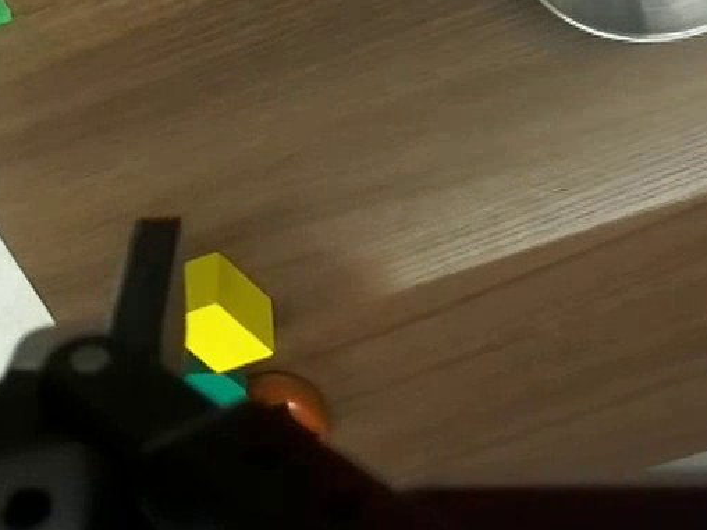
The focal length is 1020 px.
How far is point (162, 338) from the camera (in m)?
0.124
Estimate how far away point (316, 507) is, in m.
0.084
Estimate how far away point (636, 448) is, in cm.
54.0
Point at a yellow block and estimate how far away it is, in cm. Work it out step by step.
Pixel: (228, 316)
Endpoints: (230, 262), (230, 370)
Size in pixels = 370 - 262 = 108 px
Real size ≈ 5.0 cm
Depth = focal length * real size / size in pixels = 1020 * 5.0 / 108 = 47.2 cm
